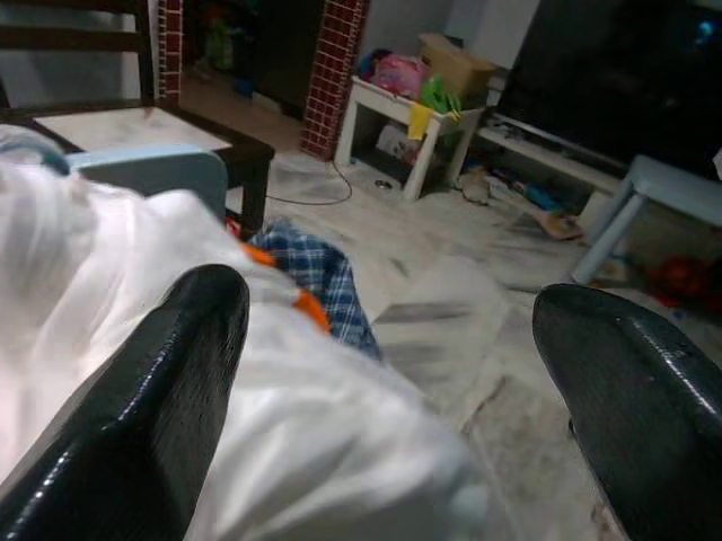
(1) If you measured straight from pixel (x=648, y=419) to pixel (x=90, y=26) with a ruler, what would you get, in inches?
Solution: roughly 50.1 in
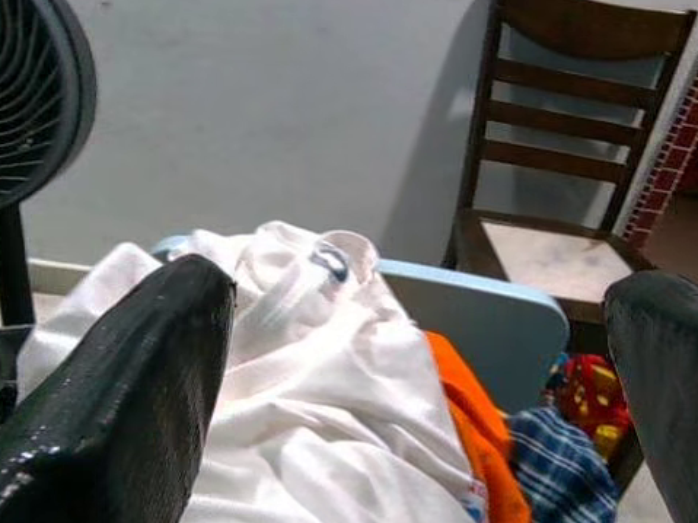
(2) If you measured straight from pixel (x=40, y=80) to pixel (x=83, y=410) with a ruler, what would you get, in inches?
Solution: roughly 22.3 in
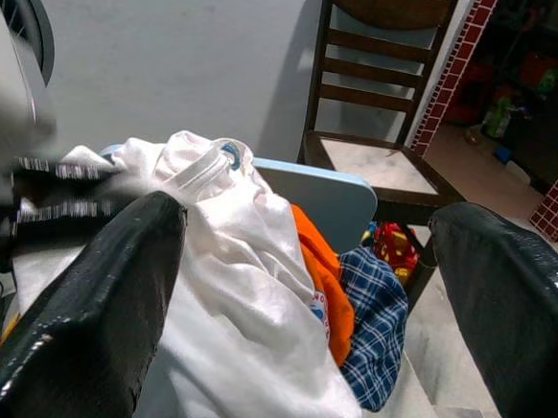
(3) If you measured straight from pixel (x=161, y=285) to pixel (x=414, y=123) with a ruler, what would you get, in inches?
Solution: roughly 50.6 in
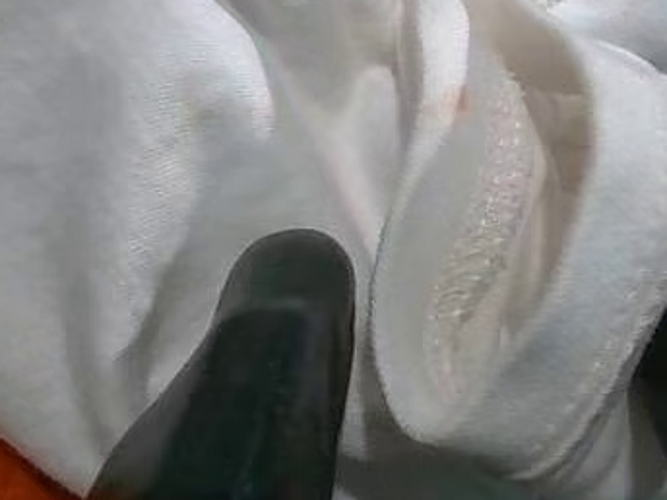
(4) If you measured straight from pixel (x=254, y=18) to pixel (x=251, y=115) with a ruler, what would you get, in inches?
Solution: roughly 0.7 in
